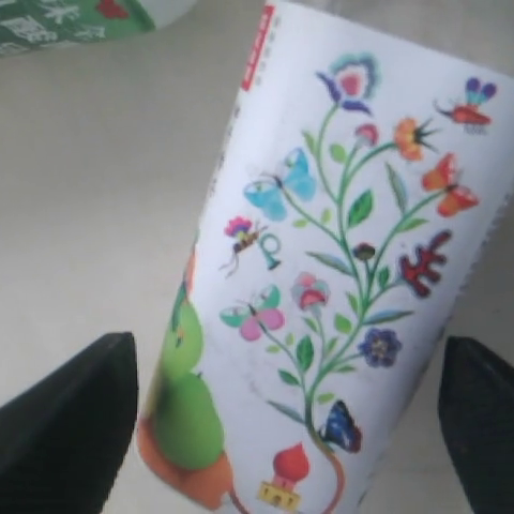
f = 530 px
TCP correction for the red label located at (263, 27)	Left: 1 centimetre, then up: 7 centimetres.
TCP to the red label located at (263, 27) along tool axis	1 centimetre.
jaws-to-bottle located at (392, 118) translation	Right: 2 centimetres, then up: 6 centimetres, then back: 1 centimetre.
